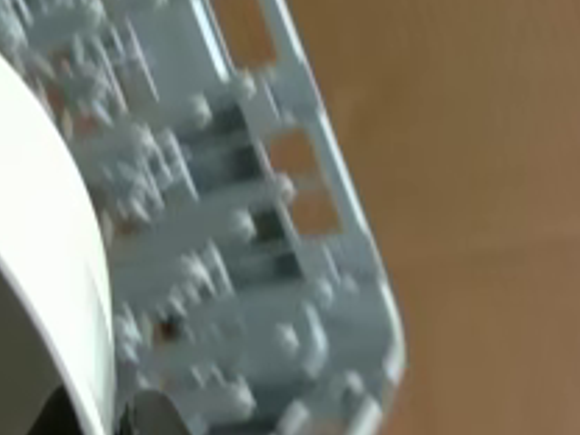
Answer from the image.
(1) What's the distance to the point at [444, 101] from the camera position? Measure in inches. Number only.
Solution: 21.6
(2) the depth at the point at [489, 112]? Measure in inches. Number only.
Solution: 21.4
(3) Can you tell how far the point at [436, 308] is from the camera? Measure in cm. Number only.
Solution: 59.4
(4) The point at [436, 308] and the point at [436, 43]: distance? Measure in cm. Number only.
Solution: 16.5
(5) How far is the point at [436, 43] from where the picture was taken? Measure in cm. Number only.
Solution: 53.8
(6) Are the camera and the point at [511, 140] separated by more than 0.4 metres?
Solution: Yep.
